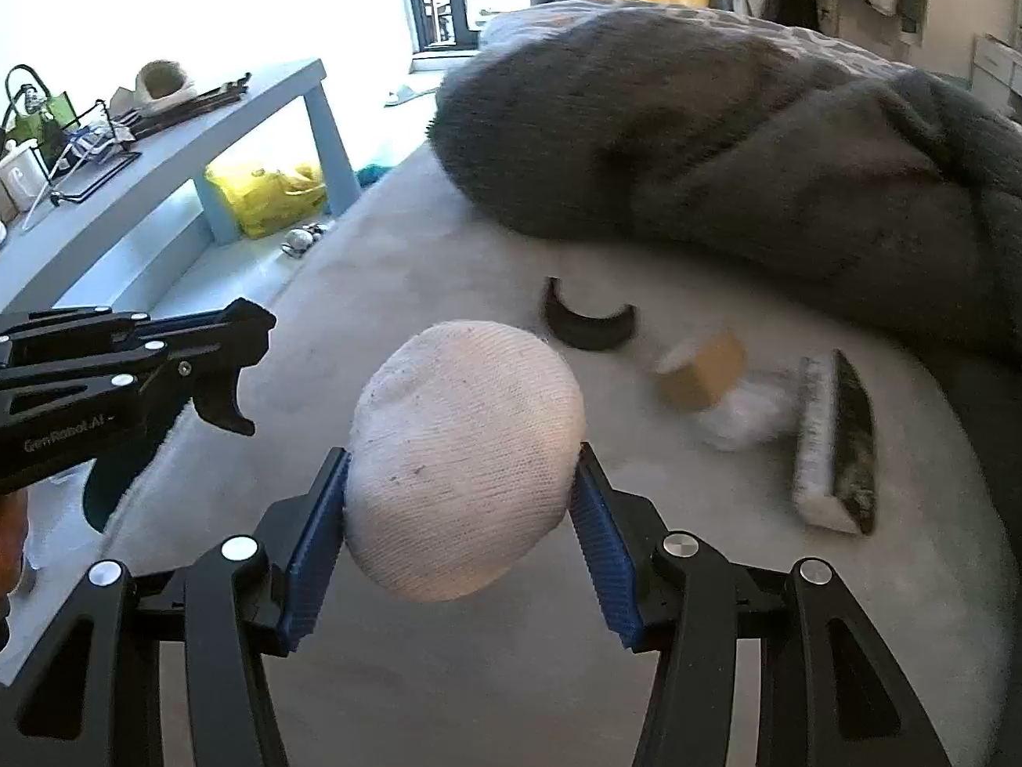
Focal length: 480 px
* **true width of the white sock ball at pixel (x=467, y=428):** 52 mm
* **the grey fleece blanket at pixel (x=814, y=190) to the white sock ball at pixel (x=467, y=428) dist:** 217 mm
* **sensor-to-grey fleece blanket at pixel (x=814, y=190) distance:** 187 mm
